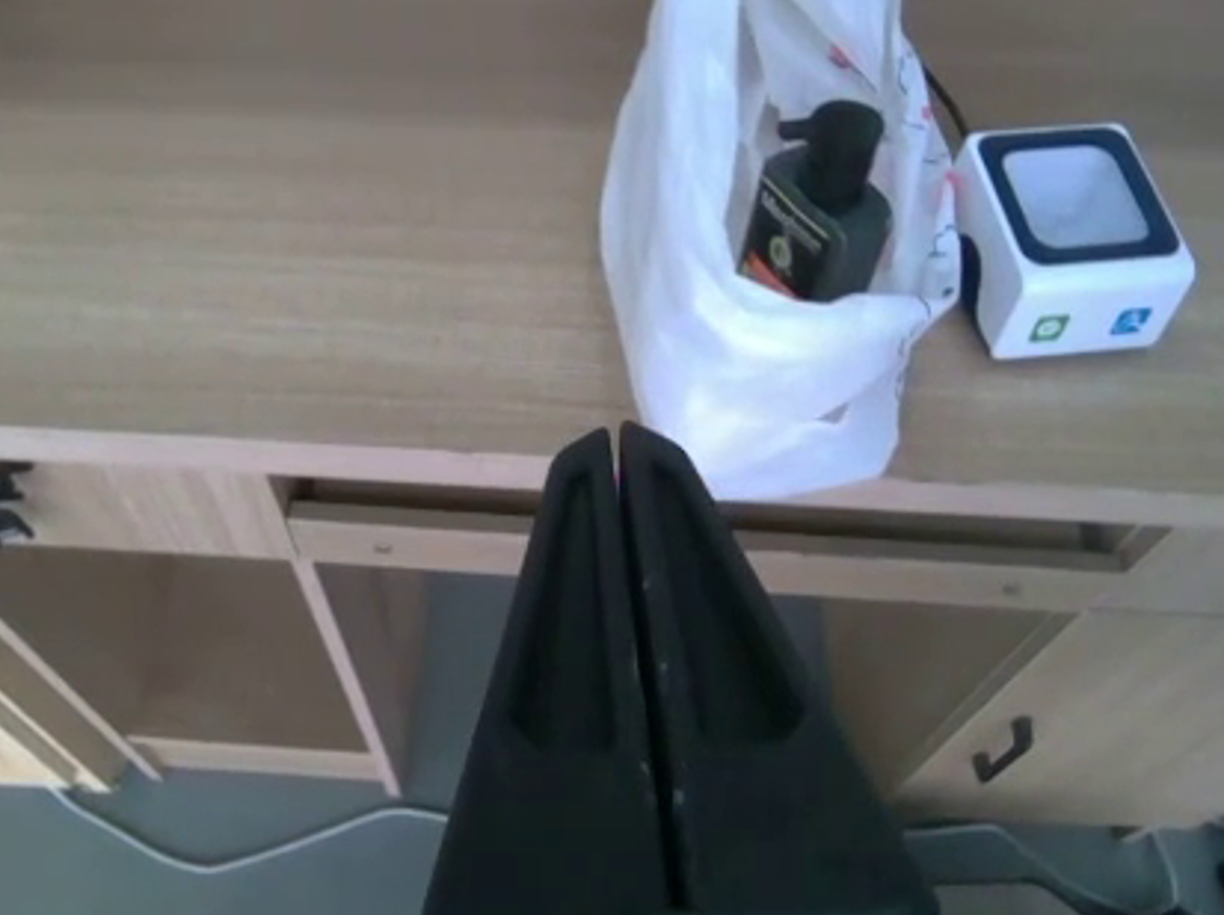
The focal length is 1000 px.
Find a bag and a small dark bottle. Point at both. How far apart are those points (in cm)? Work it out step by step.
Bag: at (766, 371), depth: about 40.6 cm
Small dark bottle: at (825, 217), depth: about 45.9 cm
Gap across the image: about 8.9 cm
Depth gap = 45.9 - 40.6 = 5.3 cm
Total distance = sqrt(gap across the image^2 + depth gap^2) = sqrt(8.9^2 + 5.3^2) = 10.4 cm
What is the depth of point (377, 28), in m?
0.718
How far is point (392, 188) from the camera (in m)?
0.615
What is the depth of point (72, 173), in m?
0.621
